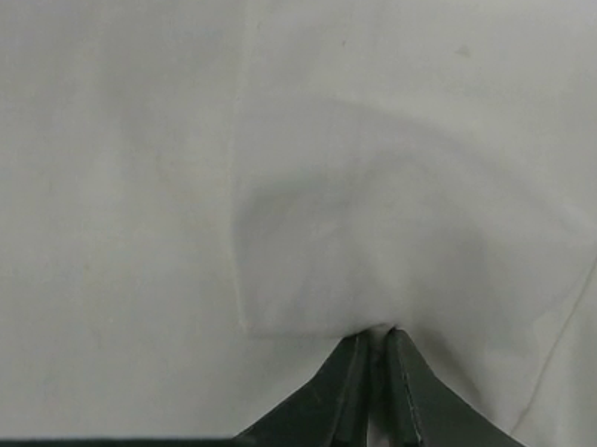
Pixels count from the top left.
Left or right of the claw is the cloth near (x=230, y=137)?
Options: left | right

left

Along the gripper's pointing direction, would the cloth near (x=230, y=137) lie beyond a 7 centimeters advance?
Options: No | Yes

No

